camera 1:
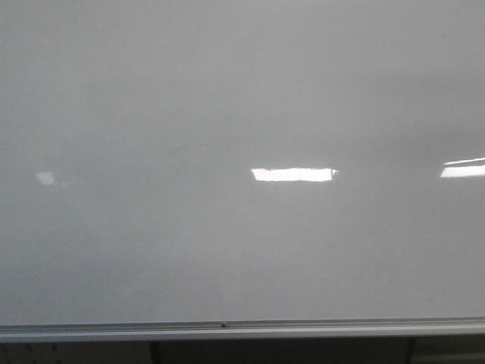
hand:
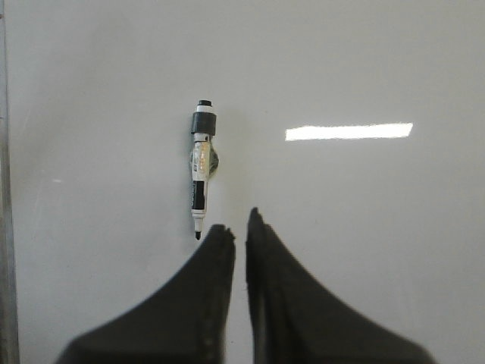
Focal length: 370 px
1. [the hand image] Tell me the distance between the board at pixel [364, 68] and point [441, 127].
99 millimetres
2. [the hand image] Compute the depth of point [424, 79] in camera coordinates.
383 millimetres
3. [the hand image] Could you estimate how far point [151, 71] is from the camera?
397 millimetres
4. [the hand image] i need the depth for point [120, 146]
398 millimetres
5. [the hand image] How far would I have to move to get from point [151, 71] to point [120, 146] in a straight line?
86 millimetres
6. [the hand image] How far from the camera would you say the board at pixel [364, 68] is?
387 millimetres
